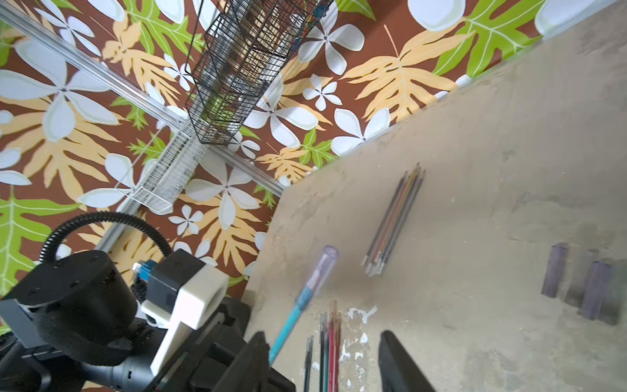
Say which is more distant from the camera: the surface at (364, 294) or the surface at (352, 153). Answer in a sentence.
In this photo, of the surface at (364, 294) and the surface at (352, 153), the more distant one is the surface at (352, 153).

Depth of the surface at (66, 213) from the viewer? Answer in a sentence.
The distance from the camera to the surface at (66, 213) is 68.2 cm.

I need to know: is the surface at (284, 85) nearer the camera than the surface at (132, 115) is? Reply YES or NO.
YES

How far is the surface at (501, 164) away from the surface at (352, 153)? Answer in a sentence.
Taking depth into account, the surface at (501, 164) and the surface at (352, 153) are 39.2 cm apart.

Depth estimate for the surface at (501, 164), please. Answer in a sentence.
The camera is separated from the surface at (501, 164) by 32.7 cm.

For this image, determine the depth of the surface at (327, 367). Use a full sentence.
The distance between the camera and the surface at (327, 367) comes out to 39.0 cm.

